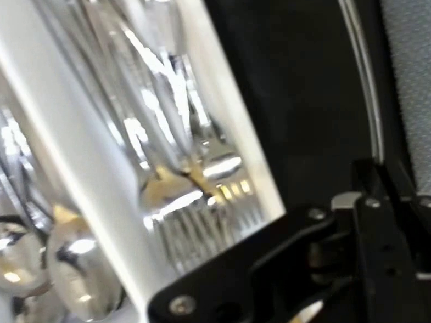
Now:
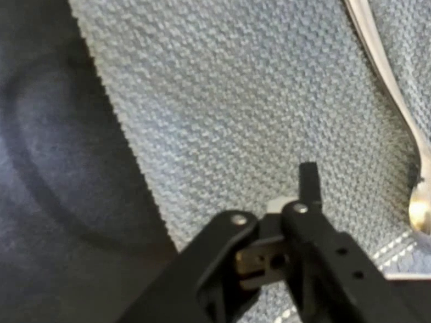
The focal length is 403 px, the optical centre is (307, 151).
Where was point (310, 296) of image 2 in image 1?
on the gripper
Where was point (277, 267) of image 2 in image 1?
on the gripper
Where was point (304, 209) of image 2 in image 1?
on the gripper
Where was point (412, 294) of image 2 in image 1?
on the gripper
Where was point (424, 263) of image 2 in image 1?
out of view
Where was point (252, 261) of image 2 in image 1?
on the gripper
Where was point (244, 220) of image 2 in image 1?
on the gripper
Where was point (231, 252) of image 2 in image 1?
on the gripper
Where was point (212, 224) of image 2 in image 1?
on the gripper
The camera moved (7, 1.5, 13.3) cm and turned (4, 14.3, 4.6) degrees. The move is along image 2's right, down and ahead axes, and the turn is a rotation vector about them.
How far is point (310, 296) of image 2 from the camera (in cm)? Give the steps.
In image 1: it moves with the camera, so can't triangulate
Depth ≈ 10.5 cm
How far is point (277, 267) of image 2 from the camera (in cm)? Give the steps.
In image 1: it moves with the camera, so can't triangulate
Depth ≈ 11.9 cm
